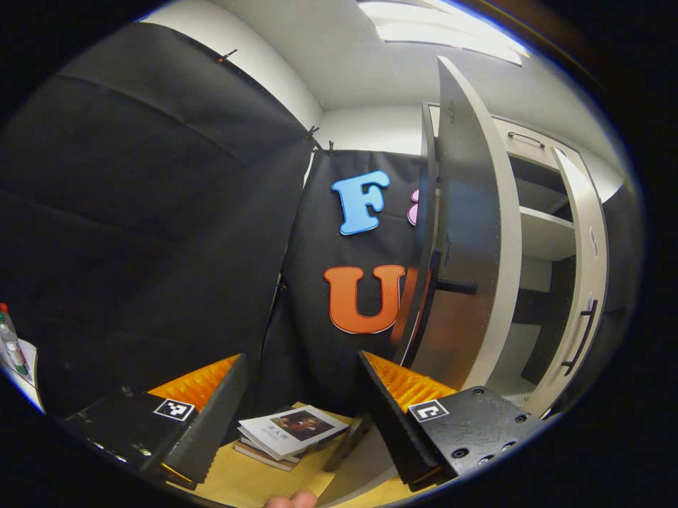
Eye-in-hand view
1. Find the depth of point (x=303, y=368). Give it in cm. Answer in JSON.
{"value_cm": 82.5}
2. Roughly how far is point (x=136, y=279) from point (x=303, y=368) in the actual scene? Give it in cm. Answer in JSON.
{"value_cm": 73.8}
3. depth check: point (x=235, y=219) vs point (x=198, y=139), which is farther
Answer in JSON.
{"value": "point (x=235, y=219)"}
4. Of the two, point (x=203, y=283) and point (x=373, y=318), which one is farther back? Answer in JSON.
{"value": "point (x=373, y=318)"}
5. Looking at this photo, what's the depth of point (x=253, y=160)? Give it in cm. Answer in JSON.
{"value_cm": 72.9}
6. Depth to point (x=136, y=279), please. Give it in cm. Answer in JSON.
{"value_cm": 40.0}
